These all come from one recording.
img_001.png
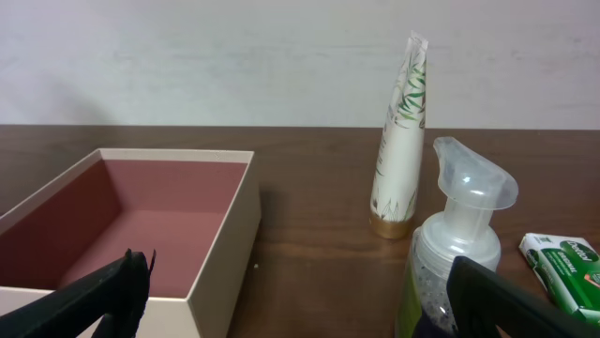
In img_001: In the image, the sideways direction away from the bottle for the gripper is left.
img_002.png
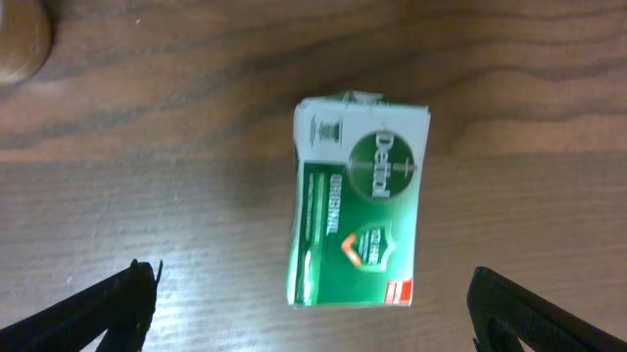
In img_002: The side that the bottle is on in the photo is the left.
